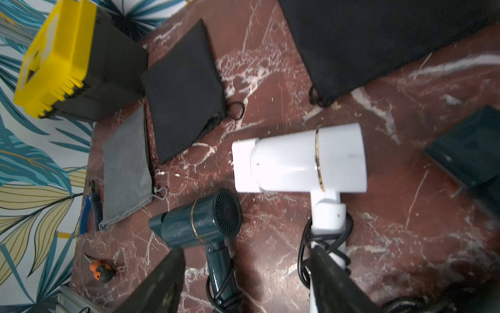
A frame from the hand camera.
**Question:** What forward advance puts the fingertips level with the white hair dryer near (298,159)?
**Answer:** 10 cm

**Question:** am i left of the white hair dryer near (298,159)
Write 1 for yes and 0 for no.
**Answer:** 1

